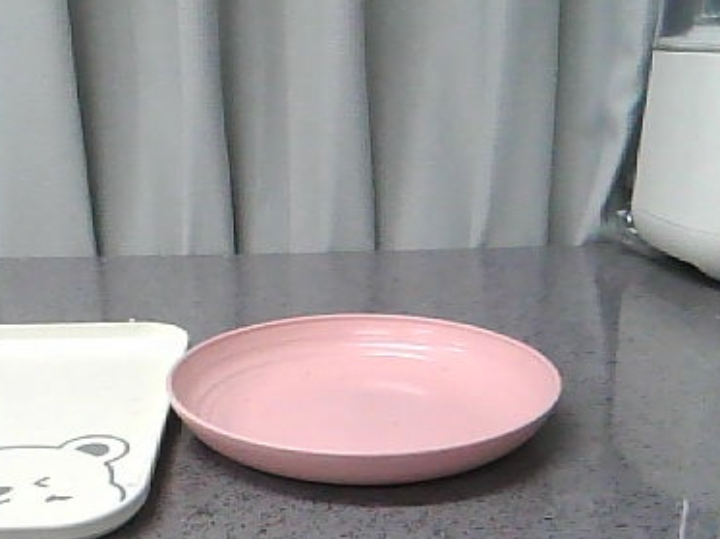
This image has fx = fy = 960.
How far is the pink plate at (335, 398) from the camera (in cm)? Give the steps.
True size ≈ 18.5 cm
Edges: (172, 398), (556, 398)
Size in pixels = 556 − 172 = 384 px
Distance = focal length × true size ÷ size in pixels = 960 × 18.5 ÷ 384 = 46.2 cm
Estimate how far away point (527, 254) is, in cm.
84.2
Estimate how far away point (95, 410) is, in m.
0.504
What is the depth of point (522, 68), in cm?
81.1
